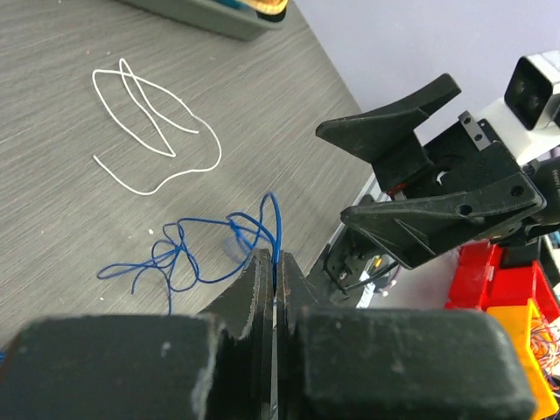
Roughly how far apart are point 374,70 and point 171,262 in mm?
570

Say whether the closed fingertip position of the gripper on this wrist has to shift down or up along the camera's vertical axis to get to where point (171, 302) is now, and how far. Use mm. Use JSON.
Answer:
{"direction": "down", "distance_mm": 76}

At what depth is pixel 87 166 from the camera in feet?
1.102

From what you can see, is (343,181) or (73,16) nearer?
(73,16)

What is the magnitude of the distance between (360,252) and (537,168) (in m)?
0.307

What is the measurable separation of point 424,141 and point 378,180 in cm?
49.1

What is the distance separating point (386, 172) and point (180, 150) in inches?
9.39

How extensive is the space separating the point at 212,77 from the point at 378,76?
15.31 inches

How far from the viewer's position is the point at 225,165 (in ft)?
1.468

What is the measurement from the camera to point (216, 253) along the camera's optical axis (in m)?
0.407

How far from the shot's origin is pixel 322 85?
64.5cm

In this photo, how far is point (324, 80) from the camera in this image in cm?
65.1

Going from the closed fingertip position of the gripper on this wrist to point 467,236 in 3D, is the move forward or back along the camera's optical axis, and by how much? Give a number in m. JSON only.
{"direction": "forward", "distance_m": 0.090}

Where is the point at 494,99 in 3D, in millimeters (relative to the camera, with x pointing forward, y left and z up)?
(629, -396, 208)

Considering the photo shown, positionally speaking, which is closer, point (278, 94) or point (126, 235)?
point (126, 235)

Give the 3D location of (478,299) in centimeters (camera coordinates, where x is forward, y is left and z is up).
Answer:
(68.3, -39.6, -17.6)

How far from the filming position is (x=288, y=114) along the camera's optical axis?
558 mm

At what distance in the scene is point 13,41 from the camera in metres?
0.320

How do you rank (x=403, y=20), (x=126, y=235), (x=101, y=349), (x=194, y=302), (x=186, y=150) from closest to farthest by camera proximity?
(x=101, y=349)
(x=126, y=235)
(x=194, y=302)
(x=186, y=150)
(x=403, y=20)

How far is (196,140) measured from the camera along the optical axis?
1.402 feet

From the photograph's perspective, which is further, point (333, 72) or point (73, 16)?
point (333, 72)

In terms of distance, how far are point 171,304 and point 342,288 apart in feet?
0.876

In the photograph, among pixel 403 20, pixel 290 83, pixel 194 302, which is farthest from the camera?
pixel 403 20

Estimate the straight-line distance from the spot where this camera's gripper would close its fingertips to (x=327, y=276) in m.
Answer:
0.387

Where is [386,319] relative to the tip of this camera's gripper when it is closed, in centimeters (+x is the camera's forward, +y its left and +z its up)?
(-11.6, -1.4, 0.8)

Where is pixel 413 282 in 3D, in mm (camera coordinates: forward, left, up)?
(674, -261, -138)

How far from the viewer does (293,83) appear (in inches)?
23.09
